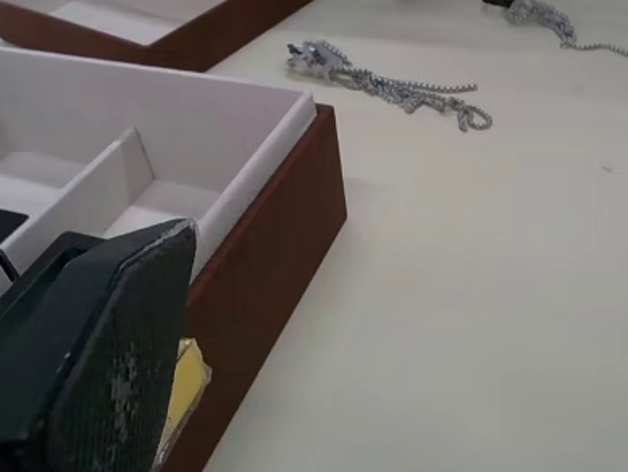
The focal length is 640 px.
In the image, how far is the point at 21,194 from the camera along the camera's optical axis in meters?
0.272

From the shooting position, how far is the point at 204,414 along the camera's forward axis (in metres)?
0.170

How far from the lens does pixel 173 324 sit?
0.306 feet

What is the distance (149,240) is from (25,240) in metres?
0.147

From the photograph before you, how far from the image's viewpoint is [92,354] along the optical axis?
0.066 metres

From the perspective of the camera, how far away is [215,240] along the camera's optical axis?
0.538ft

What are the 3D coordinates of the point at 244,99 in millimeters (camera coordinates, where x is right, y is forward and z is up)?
(-23, 211, 46)

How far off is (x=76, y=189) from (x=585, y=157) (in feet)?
0.633

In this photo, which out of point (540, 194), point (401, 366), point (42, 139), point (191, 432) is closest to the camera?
point (191, 432)

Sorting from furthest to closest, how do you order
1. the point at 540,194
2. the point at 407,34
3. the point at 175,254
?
1. the point at 407,34
2. the point at 540,194
3. the point at 175,254

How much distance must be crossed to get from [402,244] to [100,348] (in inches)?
6.66

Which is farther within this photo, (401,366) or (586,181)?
(586,181)

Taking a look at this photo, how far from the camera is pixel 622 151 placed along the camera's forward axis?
0.802 ft

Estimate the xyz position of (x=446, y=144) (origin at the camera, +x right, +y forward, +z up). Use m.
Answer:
(0.057, 0.264, 0.039)

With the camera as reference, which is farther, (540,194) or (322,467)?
(540,194)

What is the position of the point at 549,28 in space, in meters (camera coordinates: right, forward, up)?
(0.126, 0.321, 0.110)

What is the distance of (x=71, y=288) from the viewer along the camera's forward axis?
73mm

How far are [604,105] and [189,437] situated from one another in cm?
21.7

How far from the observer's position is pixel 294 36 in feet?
1.162

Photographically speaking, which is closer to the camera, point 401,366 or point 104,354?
point 104,354

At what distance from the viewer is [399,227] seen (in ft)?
0.766

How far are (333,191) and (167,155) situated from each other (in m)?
0.071

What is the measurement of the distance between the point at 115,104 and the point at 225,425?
0.128m
